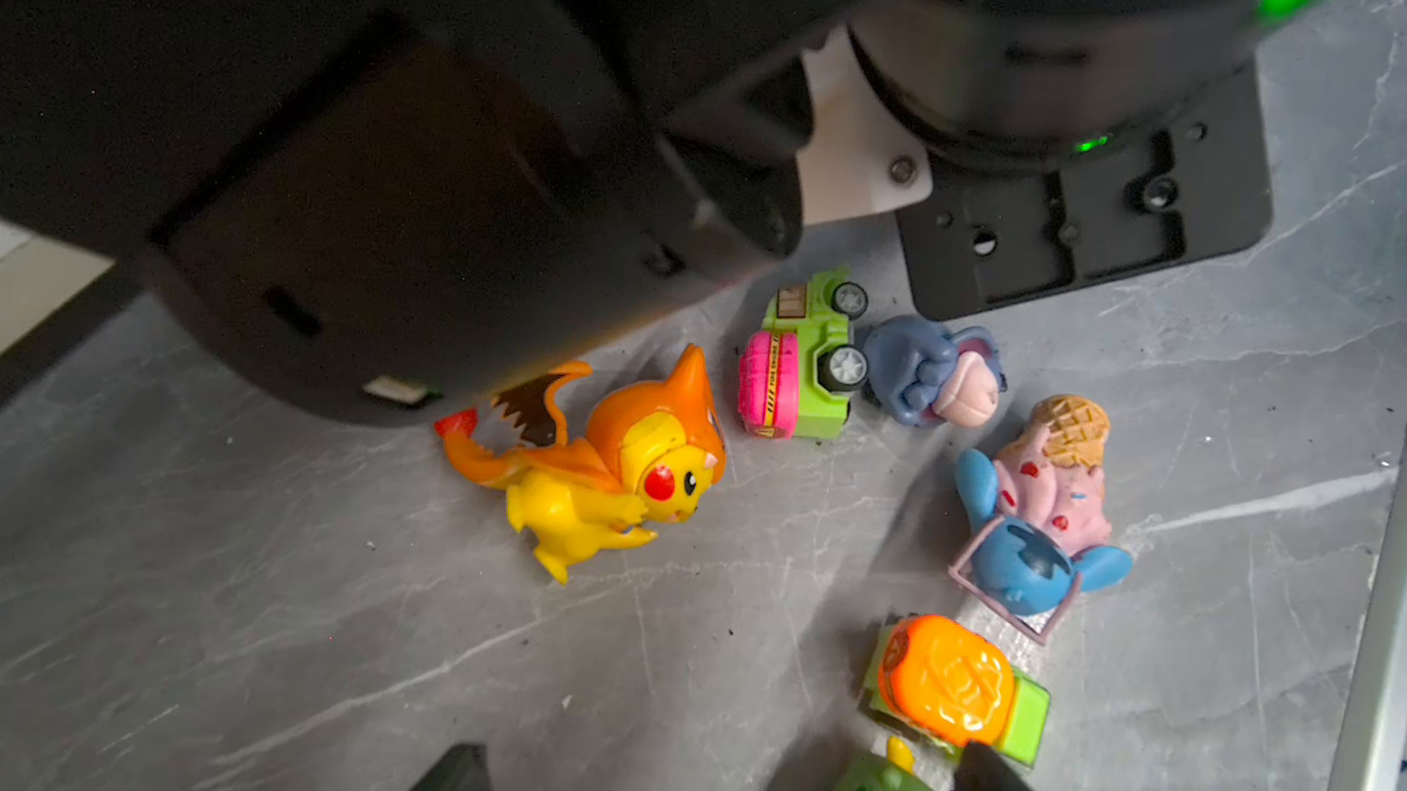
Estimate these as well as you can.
Input: Does the green car at <805, 368> stretch wider than 81 mm? (Y/N)
Output: N.
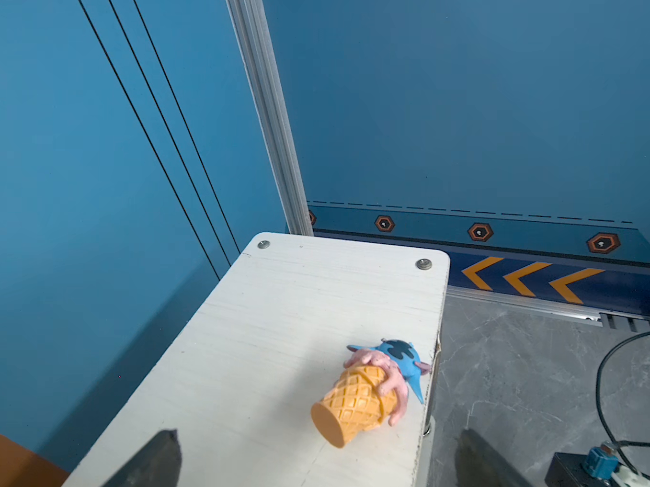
Input: Does the waffle cone stretch wider than 10 mm? (Y/N)
Output: Y.
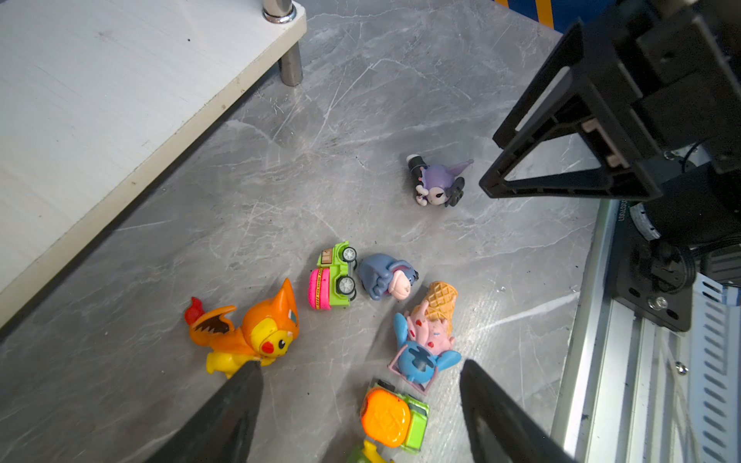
Input: Does the pink-backed green car stretch wider than 20 mm? (Y/N)
Output: Y.
